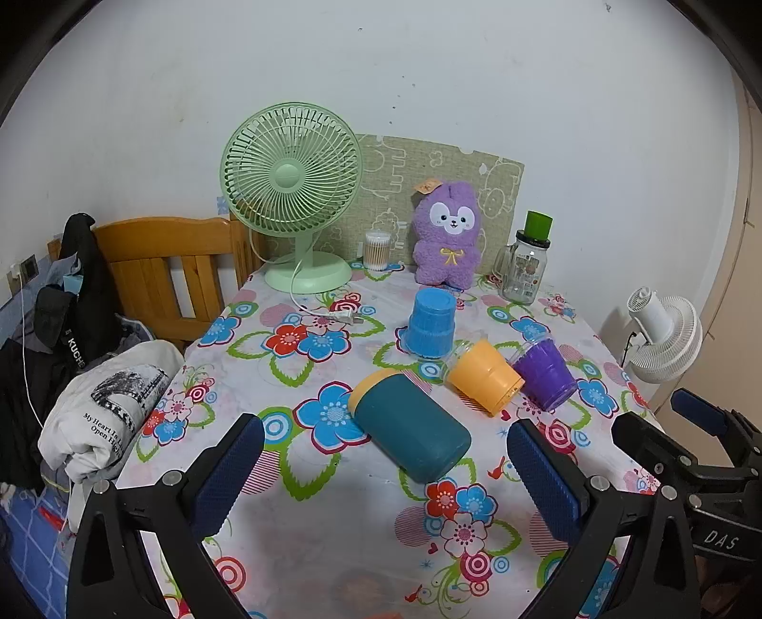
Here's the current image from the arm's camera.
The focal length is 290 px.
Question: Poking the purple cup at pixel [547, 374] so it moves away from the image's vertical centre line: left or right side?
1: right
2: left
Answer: 2

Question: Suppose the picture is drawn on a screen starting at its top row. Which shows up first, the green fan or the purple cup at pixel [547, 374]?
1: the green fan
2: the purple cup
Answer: 1

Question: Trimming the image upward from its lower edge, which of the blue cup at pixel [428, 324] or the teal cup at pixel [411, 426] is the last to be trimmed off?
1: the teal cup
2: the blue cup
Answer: 2

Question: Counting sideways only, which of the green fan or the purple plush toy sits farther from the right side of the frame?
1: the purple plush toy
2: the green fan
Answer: 2

